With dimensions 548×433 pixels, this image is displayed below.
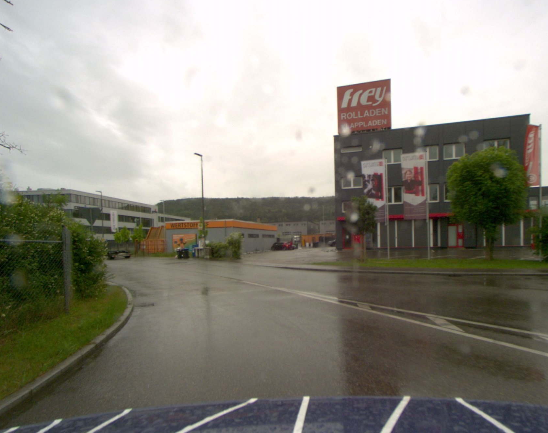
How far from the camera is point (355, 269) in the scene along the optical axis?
1434 cm

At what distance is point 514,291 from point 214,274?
1335 cm

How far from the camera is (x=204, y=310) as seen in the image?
8024 millimetres

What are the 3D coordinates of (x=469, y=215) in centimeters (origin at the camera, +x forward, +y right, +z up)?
(1424, 1008, 4)

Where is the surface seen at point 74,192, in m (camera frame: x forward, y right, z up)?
(74.97, -44.75, 4.86)

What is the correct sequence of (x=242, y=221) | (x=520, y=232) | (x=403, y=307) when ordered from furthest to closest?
(x=242, y=221), (x=520, y=232), (x=403, y=307)

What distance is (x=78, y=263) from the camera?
933 centimetres

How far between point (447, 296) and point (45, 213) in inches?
440

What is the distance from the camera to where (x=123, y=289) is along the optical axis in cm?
1245

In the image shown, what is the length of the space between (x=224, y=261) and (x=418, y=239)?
18.4 metres

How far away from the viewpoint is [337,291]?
368 inches

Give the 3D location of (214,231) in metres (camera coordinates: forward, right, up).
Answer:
(41.88, -7.75, -2.24)

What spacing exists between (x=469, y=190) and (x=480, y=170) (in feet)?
3.65

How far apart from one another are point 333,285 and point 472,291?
4.55m

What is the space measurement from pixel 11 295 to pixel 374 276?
11345mm

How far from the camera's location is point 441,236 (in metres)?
27.3

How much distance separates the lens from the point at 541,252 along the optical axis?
13463 mm

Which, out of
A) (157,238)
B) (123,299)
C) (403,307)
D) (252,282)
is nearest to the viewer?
(403,307)

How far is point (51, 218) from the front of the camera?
10.2m

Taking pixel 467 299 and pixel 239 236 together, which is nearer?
pixel 467 299

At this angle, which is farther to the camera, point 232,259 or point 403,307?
point 232,259

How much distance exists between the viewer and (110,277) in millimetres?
10590

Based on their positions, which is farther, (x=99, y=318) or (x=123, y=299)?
(x=123, y=299)
